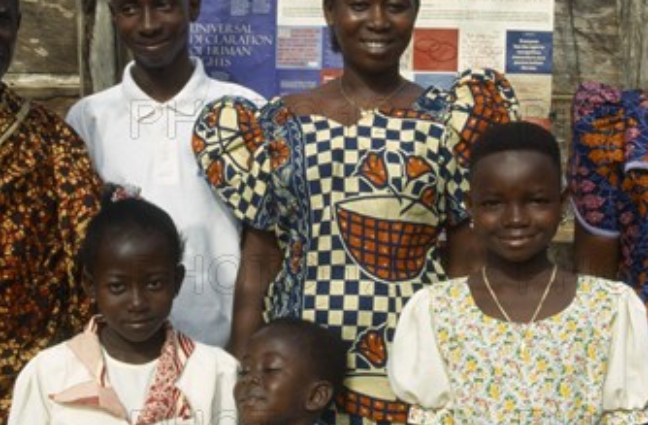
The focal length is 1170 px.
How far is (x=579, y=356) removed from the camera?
7.81 feet

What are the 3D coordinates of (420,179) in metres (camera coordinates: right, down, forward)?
(0.21, -0.07, 2.59)

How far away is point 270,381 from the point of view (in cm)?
250

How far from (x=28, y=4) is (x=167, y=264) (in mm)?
1589

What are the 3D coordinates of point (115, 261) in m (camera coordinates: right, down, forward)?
(-0.45, 0.11, 2.54)

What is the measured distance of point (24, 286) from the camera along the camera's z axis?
2668 millimetres

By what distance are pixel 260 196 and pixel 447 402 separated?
0.65m

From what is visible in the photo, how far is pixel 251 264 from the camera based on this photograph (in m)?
2.78

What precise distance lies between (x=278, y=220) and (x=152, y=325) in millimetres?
391

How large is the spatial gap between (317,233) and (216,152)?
1.09 ft

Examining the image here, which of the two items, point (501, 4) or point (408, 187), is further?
point (501, 4)

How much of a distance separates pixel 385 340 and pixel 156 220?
573mm

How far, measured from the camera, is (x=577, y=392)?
2.37 meters

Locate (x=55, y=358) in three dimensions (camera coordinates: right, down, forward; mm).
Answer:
(-582, 315, 2538)

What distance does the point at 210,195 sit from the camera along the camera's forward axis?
3.04m

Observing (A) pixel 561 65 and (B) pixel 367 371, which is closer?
(B) pixel 367 371

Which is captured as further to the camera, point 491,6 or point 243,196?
point 491,6

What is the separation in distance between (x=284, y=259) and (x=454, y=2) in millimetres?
1322

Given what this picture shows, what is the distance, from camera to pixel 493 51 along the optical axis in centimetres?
374

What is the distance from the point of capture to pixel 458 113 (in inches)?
104

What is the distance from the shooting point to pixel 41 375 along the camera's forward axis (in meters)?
2.53
